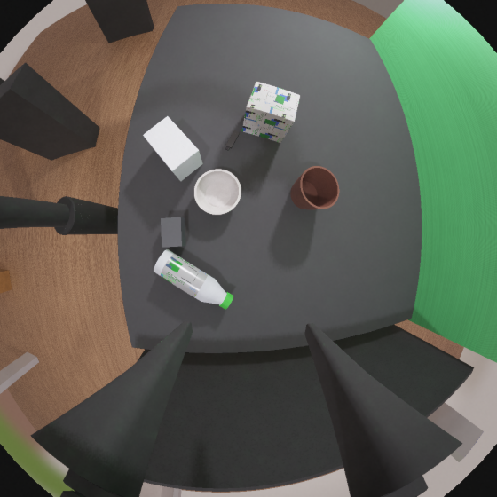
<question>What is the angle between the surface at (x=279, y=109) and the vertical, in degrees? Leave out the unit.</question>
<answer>90</answer>
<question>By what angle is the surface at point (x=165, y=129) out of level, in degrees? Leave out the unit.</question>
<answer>0</answer>
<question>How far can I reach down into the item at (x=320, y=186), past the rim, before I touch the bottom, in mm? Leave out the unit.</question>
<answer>71</answer>
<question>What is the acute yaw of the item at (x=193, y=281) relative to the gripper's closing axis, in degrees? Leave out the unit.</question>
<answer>32</answer>
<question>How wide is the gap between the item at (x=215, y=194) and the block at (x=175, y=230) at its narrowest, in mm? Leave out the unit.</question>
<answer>37</answer>
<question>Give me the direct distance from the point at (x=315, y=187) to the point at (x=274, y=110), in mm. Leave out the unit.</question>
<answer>179</answer>
